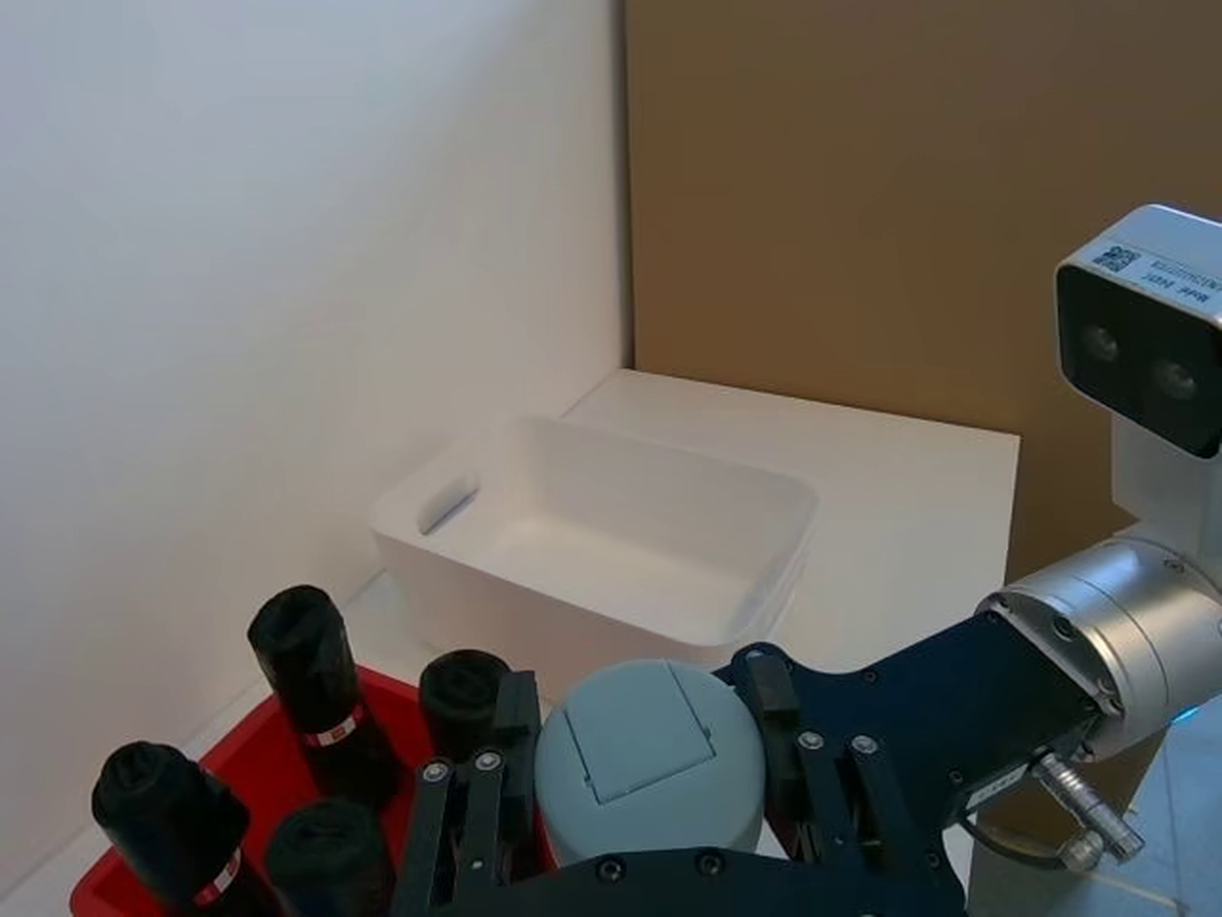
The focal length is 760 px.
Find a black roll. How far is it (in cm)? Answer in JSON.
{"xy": [329, 858], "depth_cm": 27.3}
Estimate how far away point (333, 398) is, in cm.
58.5
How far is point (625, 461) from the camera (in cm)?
63.8
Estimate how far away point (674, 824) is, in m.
0.159
